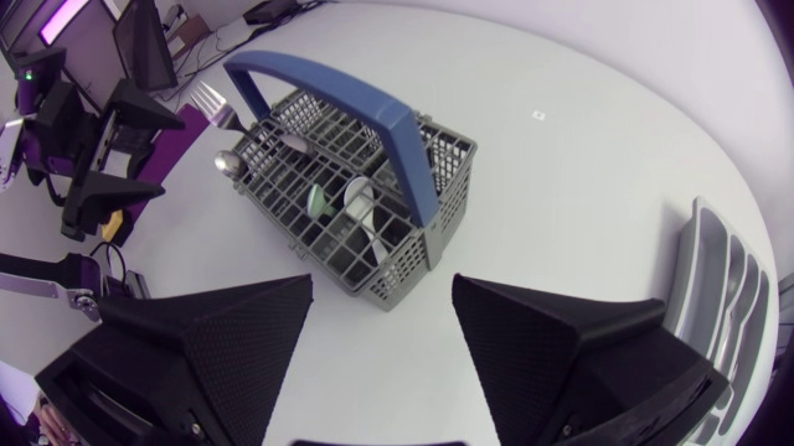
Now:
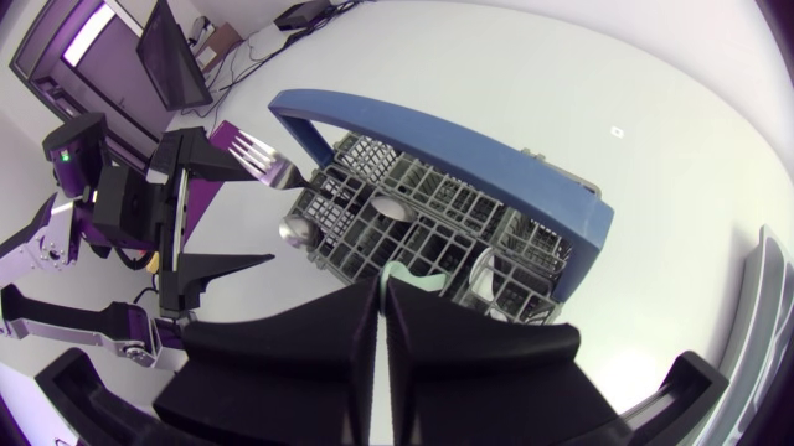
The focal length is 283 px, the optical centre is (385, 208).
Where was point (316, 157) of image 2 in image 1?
[256, 112]
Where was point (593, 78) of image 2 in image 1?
[522, 72]
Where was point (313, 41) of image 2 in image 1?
[276, 35]
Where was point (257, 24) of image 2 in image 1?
[226, 18]
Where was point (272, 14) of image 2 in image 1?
[242, 9]
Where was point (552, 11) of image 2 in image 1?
[496, 17]
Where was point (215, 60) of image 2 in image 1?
[183, 49]
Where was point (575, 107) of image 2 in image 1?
[499, 94]
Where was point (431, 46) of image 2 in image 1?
[377, 43]
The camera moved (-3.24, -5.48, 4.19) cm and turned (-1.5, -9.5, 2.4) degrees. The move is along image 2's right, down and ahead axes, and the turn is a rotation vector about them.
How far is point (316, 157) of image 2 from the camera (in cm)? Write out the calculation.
Match in image 1: (256, 112)
Lens distortion: too large to triangulate
Depth: about 23.8 cm
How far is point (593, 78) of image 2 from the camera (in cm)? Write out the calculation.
Match in image 1: (522, 72)
Lens distortion: too large to triangulate
Depth: about 31.5 cm
